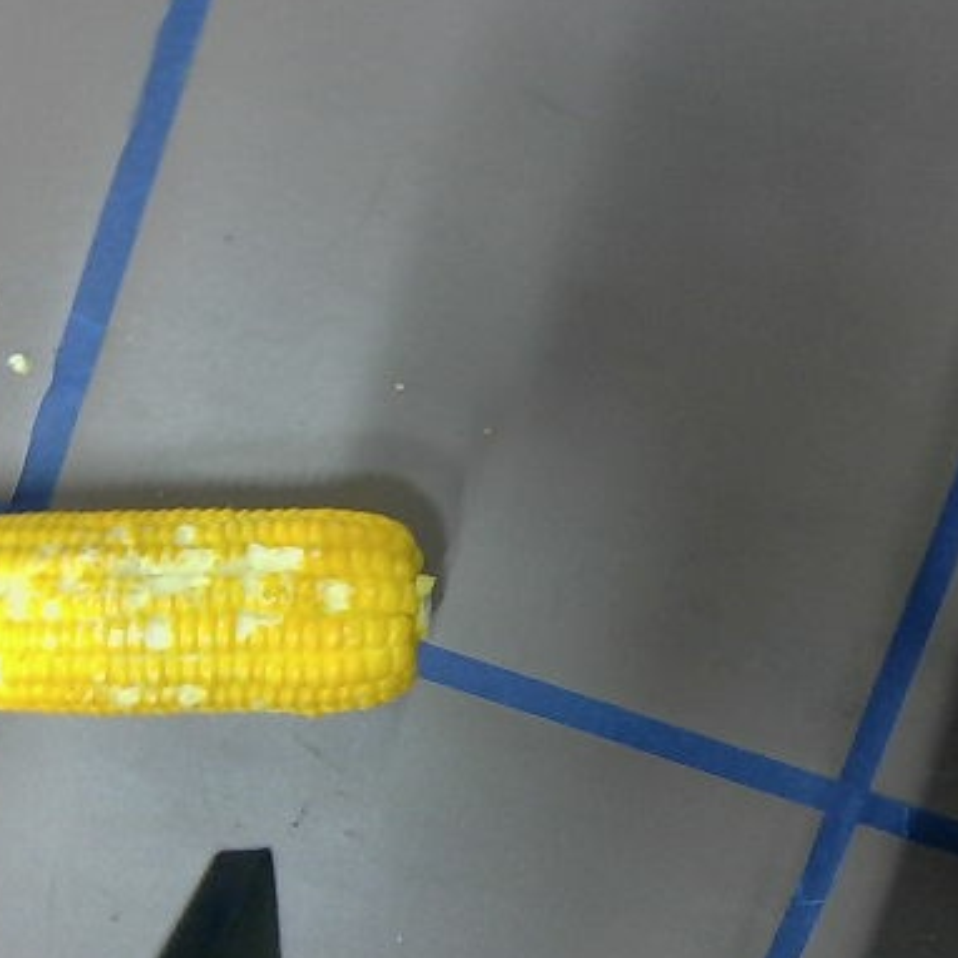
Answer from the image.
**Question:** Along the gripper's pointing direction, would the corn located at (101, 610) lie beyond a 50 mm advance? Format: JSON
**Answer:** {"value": true}

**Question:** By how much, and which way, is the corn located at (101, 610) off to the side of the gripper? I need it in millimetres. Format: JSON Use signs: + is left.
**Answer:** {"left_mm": 112}

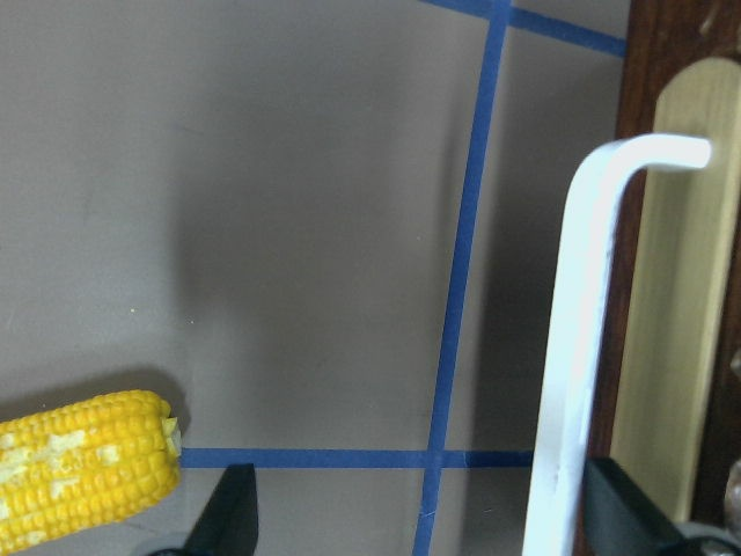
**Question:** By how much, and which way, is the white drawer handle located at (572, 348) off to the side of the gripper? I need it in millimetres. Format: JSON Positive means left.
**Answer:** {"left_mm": -38}

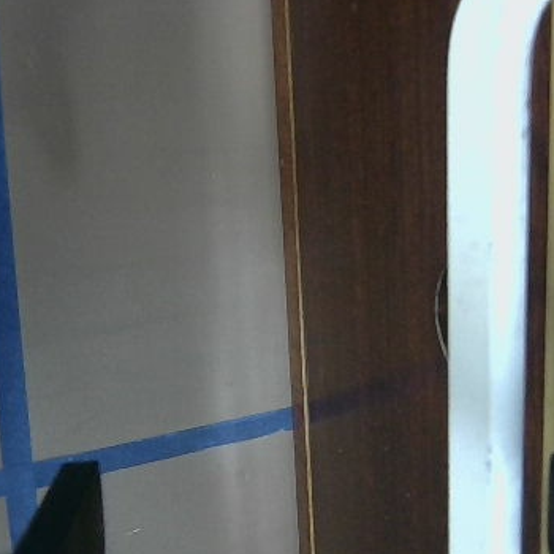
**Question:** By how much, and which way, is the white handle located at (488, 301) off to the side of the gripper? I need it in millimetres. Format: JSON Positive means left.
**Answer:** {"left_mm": -27}

